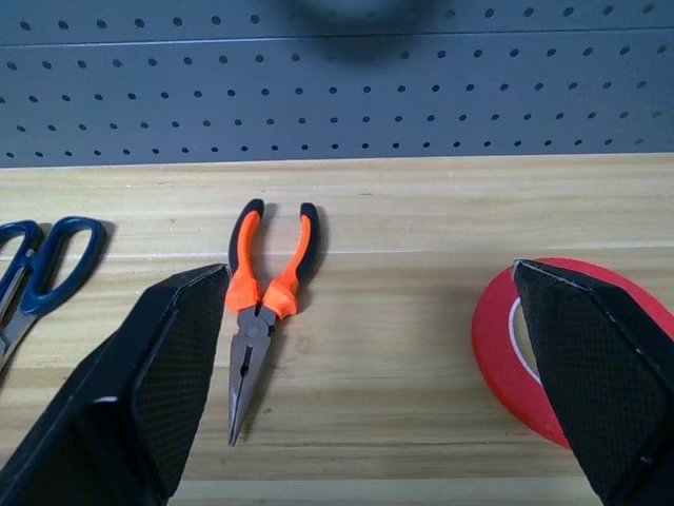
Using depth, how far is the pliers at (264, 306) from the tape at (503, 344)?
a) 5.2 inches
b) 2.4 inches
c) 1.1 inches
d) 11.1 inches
a) 5.2 inches

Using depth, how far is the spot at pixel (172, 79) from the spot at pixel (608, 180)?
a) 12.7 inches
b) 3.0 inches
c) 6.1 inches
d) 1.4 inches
a) 12.7 inches

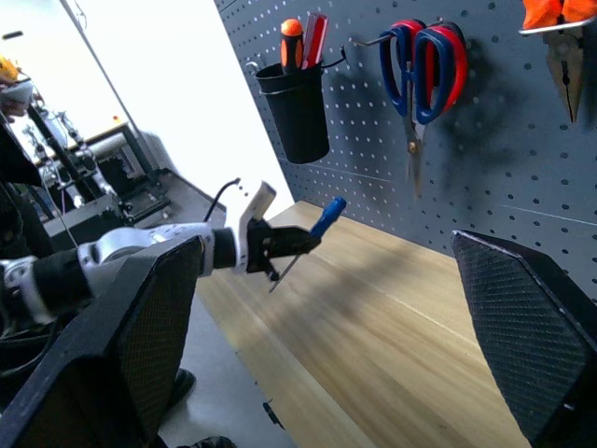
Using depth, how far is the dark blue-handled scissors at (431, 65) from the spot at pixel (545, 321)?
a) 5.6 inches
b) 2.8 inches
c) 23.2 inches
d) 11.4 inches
d) 11.4 inches

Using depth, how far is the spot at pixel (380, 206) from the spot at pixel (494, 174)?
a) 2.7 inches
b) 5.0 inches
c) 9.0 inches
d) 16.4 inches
c) 9.0 inches

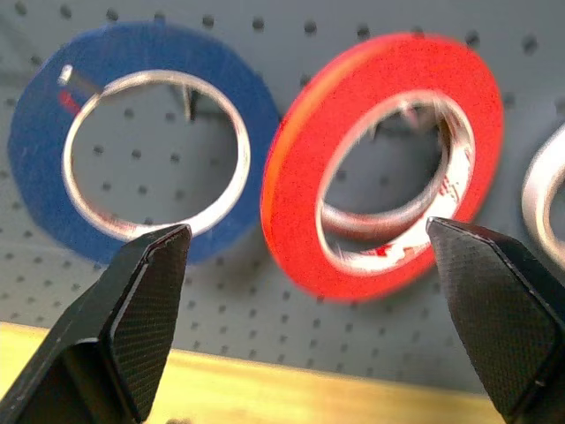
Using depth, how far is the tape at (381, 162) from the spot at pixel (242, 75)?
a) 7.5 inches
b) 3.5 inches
b) 3.5 inches

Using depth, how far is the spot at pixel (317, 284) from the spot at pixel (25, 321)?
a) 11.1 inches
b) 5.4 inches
a) 11.1 inches

